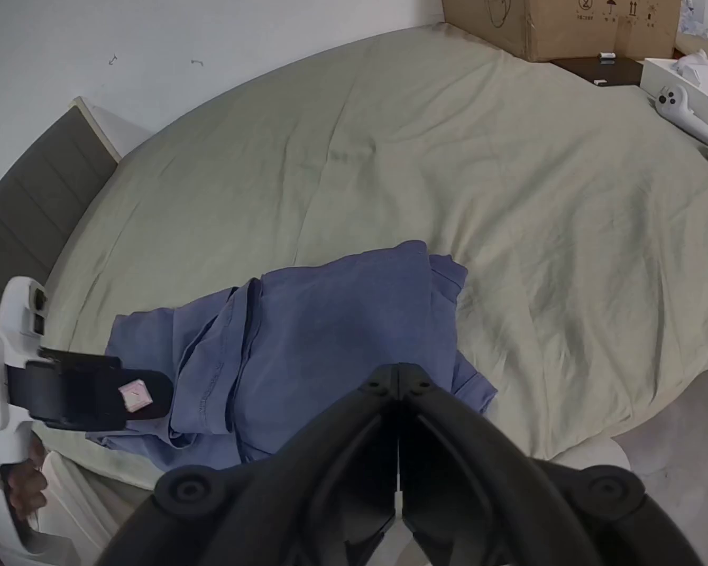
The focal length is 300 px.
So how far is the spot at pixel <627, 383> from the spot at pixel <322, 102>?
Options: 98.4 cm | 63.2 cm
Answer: 63.2 cm
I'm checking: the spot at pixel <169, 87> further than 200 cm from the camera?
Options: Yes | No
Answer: No
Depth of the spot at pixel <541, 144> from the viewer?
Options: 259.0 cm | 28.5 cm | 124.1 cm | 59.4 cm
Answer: 28.5 cm
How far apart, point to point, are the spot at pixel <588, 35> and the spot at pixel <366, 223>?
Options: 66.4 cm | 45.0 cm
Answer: 66.4 cm
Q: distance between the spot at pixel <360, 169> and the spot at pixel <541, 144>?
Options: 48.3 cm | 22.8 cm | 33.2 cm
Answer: 22.8 cm
